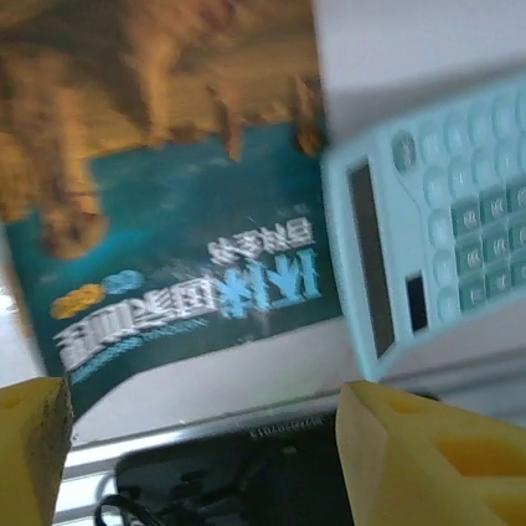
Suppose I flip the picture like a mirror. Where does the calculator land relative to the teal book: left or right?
left

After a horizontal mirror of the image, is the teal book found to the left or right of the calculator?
right

